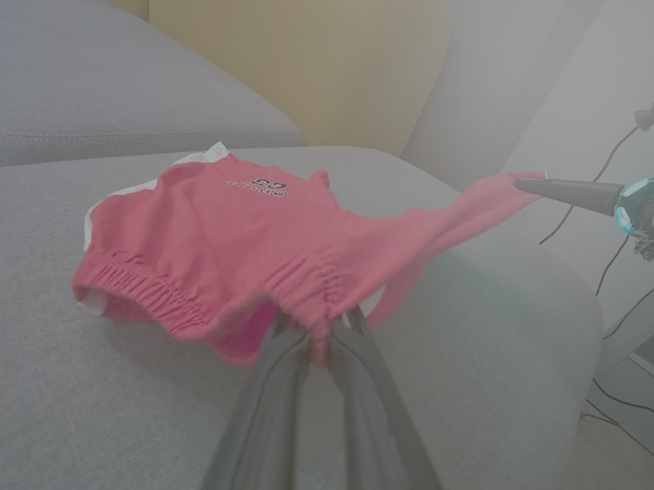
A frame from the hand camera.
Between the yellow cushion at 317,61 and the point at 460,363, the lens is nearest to the point at 460,363.
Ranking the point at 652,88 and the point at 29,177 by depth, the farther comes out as the point at 652,88.
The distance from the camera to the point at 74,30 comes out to 72 centimetres.
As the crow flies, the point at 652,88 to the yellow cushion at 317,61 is 79 centimetres.
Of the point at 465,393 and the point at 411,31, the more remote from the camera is the point at 411,31.
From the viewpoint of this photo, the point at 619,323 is 93 centimetres away.
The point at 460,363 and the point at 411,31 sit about 69 centimetres from each other.
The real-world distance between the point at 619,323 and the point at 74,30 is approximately 157 centimetres.
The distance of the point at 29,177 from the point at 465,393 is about 41 centimetres.
